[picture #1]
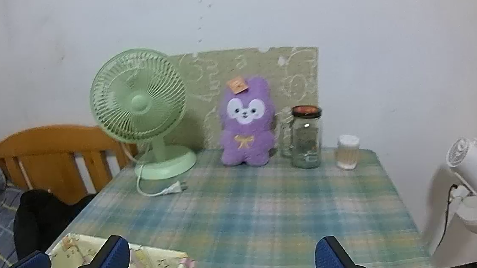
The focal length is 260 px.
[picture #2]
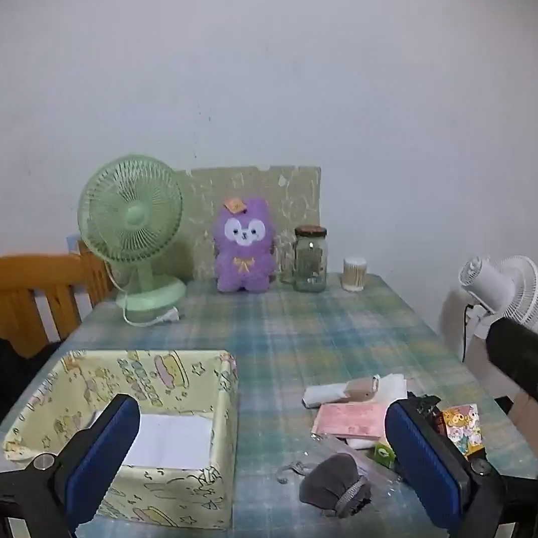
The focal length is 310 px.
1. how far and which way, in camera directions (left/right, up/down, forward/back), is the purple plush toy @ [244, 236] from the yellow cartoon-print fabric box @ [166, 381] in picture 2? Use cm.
right: 7, up: 24, forward: 35
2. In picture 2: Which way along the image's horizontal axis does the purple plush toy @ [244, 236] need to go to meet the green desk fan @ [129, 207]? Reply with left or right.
left
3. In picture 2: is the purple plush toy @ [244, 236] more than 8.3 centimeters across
Yes.
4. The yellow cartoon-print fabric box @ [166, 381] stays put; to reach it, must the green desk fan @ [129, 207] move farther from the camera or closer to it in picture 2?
closer
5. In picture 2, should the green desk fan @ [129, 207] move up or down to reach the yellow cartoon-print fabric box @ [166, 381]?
down
